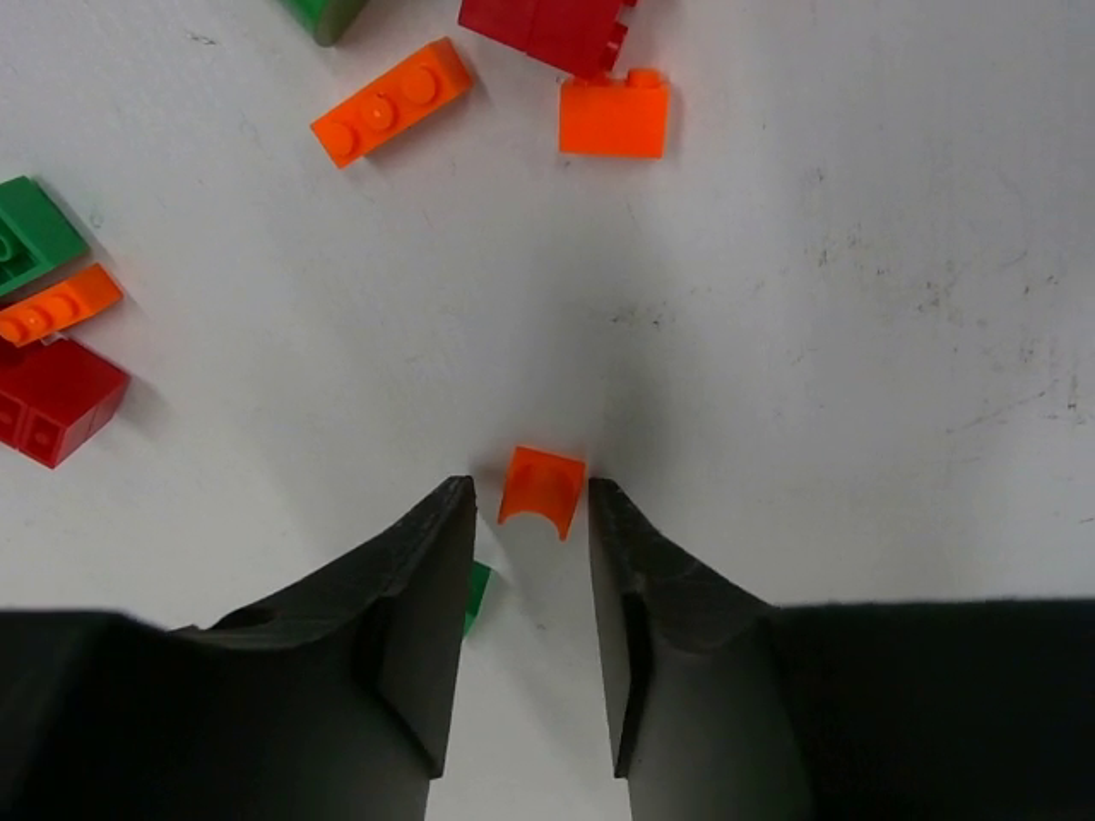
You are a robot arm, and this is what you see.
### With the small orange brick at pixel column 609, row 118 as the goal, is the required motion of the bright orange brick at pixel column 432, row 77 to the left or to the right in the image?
right

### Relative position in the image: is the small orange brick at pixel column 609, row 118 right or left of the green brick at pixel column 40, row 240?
right

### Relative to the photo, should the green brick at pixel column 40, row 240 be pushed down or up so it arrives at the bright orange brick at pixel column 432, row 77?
up

